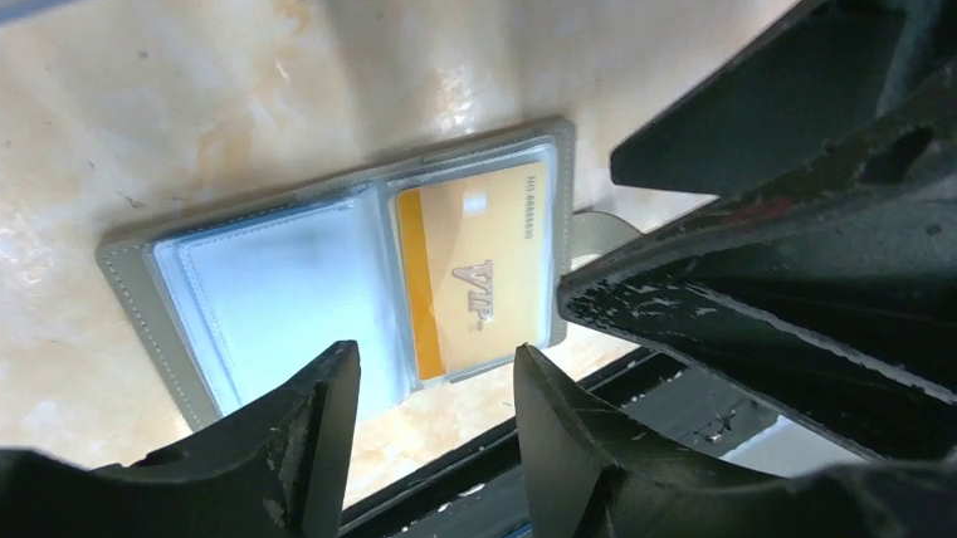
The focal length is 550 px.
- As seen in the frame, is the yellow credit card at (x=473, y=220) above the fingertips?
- yes
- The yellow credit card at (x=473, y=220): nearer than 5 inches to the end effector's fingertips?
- yes
